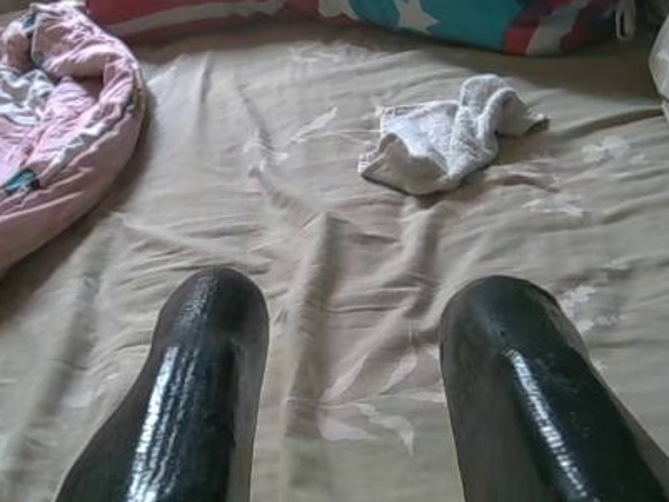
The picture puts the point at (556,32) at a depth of 28.4 inches.
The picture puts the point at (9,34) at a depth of 40.6 inches.
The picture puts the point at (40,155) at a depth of 28.1 inches.
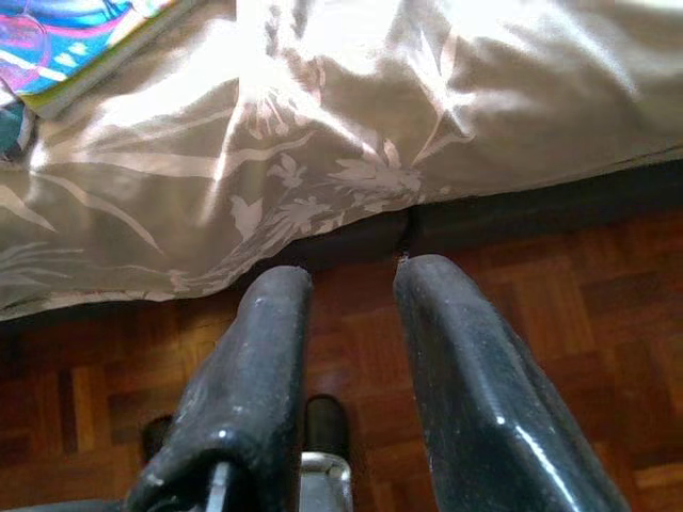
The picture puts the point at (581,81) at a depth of 11.5 inches.
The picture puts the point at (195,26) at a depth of 10.4 inches.
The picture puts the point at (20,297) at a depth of 16.4 inches.
